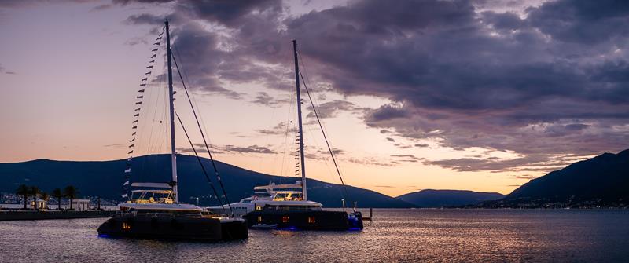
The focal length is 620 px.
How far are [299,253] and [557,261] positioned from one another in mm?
26251

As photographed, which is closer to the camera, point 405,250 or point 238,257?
point 238,257

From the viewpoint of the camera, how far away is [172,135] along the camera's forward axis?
69938mm

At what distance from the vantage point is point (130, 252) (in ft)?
202

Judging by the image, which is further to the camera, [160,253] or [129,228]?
[129,228]

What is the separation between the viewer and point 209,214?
72438mm

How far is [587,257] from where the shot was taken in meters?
67.5

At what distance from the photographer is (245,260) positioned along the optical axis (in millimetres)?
57375

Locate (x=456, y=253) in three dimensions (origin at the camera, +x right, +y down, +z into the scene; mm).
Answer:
(16417, 14098, 71875)

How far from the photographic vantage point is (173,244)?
67688 mm

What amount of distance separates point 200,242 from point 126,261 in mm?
14867

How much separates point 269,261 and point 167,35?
3024 cm

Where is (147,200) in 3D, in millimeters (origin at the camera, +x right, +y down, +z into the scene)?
(-19597, 8115, 72875)

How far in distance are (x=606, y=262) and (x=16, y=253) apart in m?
59.2

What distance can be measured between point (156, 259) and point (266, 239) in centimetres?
2514

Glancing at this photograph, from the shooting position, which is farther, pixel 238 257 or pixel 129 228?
pixel 129 228

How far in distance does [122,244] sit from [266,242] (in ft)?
56.3

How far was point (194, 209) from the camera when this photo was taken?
69.2 m

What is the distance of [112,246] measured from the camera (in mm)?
67875

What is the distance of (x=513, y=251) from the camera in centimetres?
7562

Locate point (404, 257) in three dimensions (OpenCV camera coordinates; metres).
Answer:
(9.43, 13.26, 65.06)
